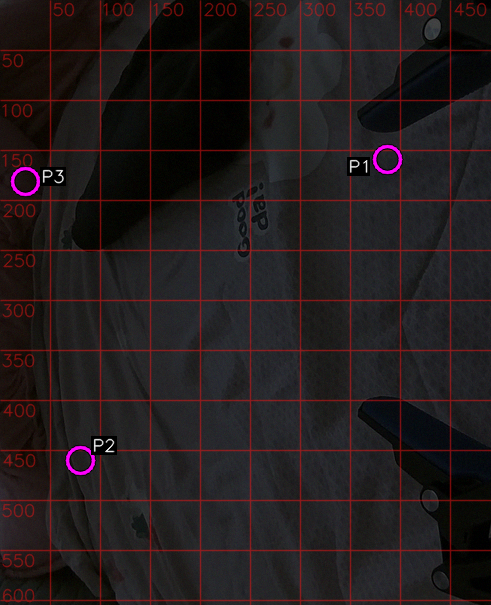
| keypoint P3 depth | 0.485 m. |
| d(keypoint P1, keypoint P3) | 0.619 m. |
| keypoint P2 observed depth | 0.438 m. |
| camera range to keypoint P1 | 0.131 m. |
